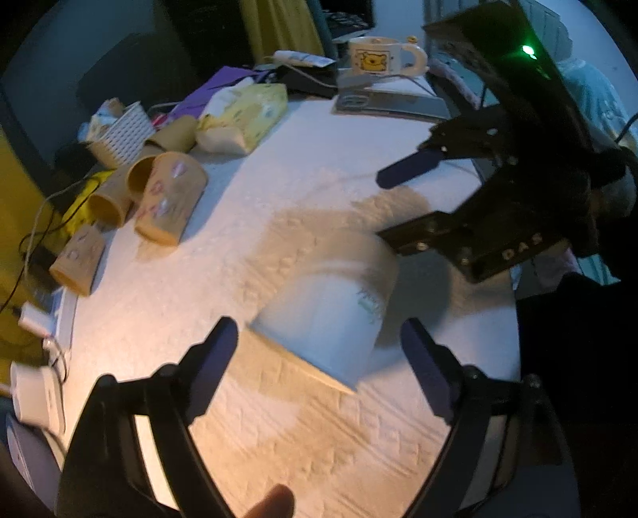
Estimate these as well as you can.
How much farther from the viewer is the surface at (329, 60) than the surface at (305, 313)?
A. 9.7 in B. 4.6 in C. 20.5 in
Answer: A
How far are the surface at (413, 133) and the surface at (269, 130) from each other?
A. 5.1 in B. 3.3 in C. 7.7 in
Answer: C
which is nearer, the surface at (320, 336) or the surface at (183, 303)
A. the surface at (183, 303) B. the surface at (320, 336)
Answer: B
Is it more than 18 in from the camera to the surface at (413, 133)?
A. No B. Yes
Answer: A
